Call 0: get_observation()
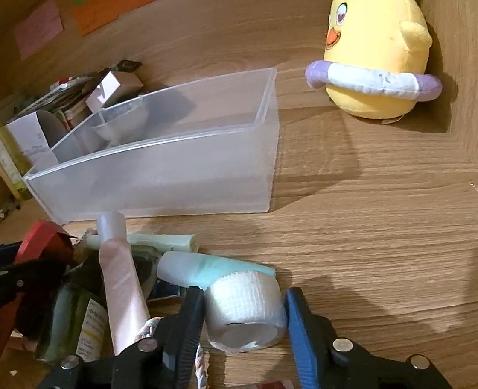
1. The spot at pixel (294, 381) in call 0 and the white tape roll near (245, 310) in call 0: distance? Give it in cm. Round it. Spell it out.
Five centimetres.
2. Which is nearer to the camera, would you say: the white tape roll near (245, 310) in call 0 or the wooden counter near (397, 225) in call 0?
The white tape roll.
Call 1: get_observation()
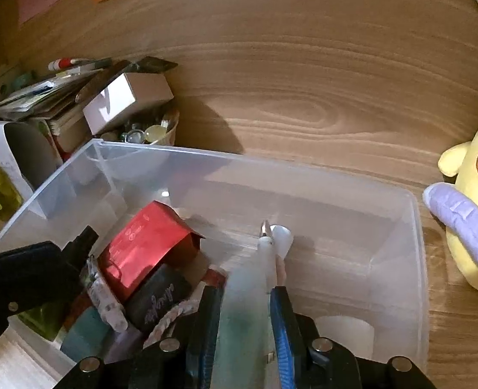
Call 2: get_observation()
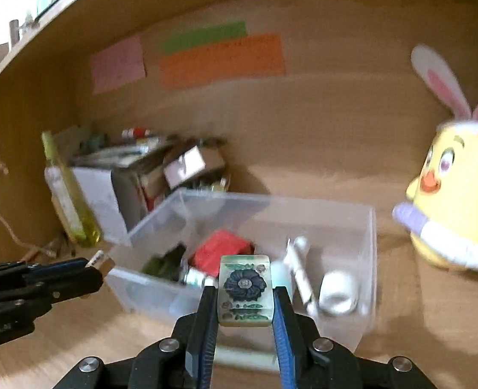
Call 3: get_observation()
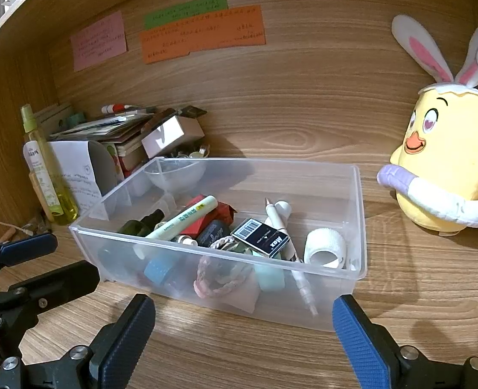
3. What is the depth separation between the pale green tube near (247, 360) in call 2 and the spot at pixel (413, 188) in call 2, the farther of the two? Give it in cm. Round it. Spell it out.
Fourteen centimetres.
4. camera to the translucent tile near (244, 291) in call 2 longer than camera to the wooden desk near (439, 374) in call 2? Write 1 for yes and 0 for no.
0
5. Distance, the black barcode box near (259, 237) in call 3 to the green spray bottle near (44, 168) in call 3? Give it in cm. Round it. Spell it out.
Thirty-six centimetres.
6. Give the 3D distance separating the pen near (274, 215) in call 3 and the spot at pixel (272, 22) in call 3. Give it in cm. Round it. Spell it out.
Twenty-seven centimetres.
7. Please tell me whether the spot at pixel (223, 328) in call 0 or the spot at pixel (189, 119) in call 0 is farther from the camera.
The spot at pixel (189, 119) in call 0.
